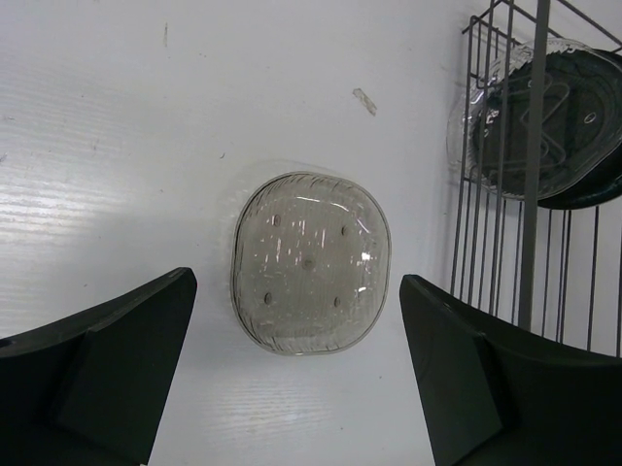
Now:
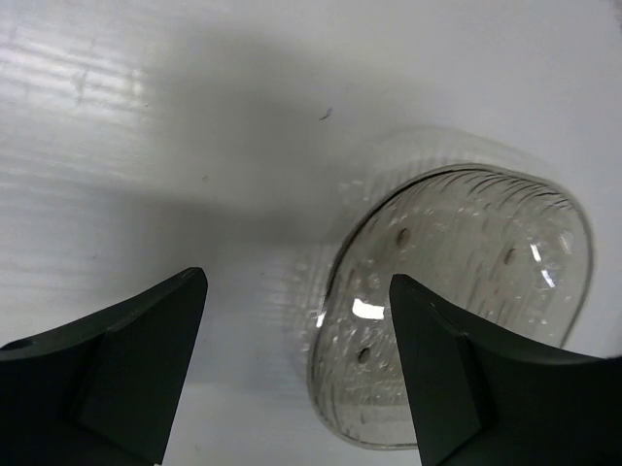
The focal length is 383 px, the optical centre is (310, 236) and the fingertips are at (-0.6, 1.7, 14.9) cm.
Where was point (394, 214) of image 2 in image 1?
[264, 202]
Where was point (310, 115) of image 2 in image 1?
[214, 156]
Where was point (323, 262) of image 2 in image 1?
[230, 236]
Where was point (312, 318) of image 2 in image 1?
[229, 273]
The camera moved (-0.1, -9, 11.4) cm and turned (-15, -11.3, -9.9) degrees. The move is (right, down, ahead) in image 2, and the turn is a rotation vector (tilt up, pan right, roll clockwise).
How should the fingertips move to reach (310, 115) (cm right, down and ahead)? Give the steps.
Match in image 1: (214, 156)
Lens distortion: small
Corrected for the turn = (214, 156) rotated by (15, 11.3, 9.9) degrees = (311, 36)
Parallax in y = 36 - 115 = -79 px
Pixels from centre = 36 - 236 = -200 px
Depth = (focal length * move down - pixels from centre * move ahead) / parallax = (383 * (-9) - (-200) * 11.4) / (-79) = (-3447 - (-2280)) / (-79) = -1167 / (-79) = 14.8 cm
Right of the camera = (x - centre x) * depth / focal length = (310 - 310) * 14.8 / 383 = 0.0 cm
Down from the camera = (y - centre y) * depth / focal length = (115 - 236) * 14.8 / 383 = -4.7 cm
From the fingertips = (right, down, depth) - fingertips = (0.0, -4.7, 14.8) - (-0.6, 1.7, 14.9) = (0.6, -6.4, -0.1) cm
If I closed now, would that point be between the fingertips? no
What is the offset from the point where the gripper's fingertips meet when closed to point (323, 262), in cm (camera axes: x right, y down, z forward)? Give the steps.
Match in image 1: (230, 236)
Lens distortion: small
Corrected for the turn = (230, 236) rotated by (15, 11.3, 9.9) degrees = (315, 127)
Parallax in y = 127 - 262 = -135 px
Pixels from centre = 127 - 236 = -109 px
Depth = (focal length * move down - pixels from centre * move ahead) / parallax = (383 * (-9) - (-109) * 11.4) / (-135) = (-3447 - (-1242.6)) / (-135) = -2204.4 / (-135) = 16.3 cm
Right of the camera = (x - centre x) * depth / focal length = (323 - 310) * 16.3 / 383 = 0.6 cm
Down from the camera = (y - centre y) * depth / focal length = (262 - 236) * 16.3 / 383 = 1.1 cm
From the fingertips = (right, down, depth) - fingertips = (0.6, 1.1, 16.3) - (-0.6, 1.7, 14.9) = (1.2, -0.6, 1.4) cm
If I closed now, would that point be between the fingertips? maybe
